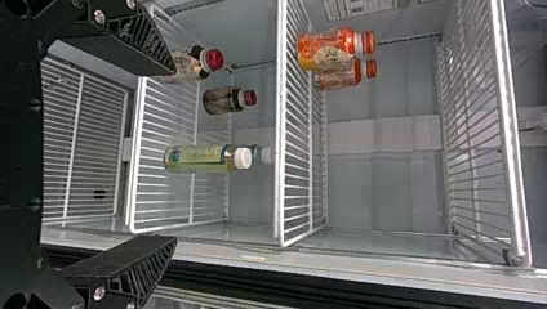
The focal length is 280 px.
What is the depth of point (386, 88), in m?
0.708
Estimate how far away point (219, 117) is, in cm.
80.5
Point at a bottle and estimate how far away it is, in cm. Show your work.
Position in the image: (226, 99)
Edges: (203, 103), (255, 95)
Size in the image = sqrt((255 - 203)^2 + (103 - 95)^2) = 53 px
True size ≈ 13.1 cm
Distance from the camera = focal length * true size / size in the image = 280 * 13.1 / 53 = 69.2 cm
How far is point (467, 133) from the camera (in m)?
0.476
